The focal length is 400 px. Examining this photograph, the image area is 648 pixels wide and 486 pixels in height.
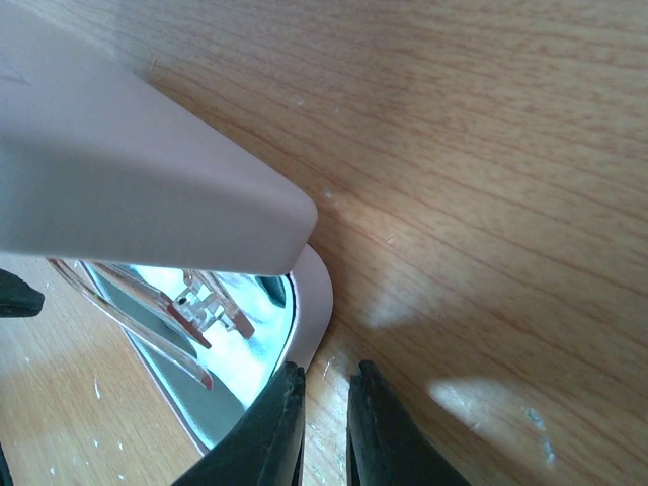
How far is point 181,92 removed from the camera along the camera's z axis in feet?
0.470

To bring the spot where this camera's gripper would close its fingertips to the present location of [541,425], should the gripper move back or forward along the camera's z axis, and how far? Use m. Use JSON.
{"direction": "back", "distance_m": 0.023}

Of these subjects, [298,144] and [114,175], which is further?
[298,144]

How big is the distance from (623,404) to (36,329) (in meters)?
0.326

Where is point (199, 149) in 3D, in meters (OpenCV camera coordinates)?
(-0.022, -0.016, 0.070)

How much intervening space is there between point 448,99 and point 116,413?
205mm

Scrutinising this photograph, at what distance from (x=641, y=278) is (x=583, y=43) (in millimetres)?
40

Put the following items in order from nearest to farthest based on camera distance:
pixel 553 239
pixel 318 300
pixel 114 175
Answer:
pixel 114 175 < pixel 553 239 < pixel 318 300

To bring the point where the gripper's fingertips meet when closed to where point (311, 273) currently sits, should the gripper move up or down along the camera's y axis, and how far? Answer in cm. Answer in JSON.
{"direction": "up", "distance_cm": 2.5}

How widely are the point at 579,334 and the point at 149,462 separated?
7.12 inches

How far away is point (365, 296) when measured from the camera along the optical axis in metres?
0.096

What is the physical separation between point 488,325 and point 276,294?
0.050 metres

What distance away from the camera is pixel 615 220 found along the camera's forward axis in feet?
0.210

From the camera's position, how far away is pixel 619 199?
0.064 metres

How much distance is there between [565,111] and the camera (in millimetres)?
68

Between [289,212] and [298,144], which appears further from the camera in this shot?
[298,144]

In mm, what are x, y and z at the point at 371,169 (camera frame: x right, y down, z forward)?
(11, -17, 93)

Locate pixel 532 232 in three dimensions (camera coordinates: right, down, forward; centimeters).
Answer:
(3.8, -0.2, 7.2)

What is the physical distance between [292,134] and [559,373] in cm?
8.3

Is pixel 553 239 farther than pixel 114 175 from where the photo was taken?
Yes

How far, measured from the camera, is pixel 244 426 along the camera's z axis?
0.210ft

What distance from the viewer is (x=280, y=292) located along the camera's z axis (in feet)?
0.323

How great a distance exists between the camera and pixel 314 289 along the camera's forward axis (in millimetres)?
94

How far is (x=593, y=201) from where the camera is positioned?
0.066 metres

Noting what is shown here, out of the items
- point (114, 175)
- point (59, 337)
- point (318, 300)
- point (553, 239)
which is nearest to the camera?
point (114, 175)

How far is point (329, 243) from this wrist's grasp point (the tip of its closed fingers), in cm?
3.3

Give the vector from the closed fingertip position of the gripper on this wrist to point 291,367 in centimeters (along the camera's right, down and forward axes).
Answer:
(-0.9, -0.5, -0.7)
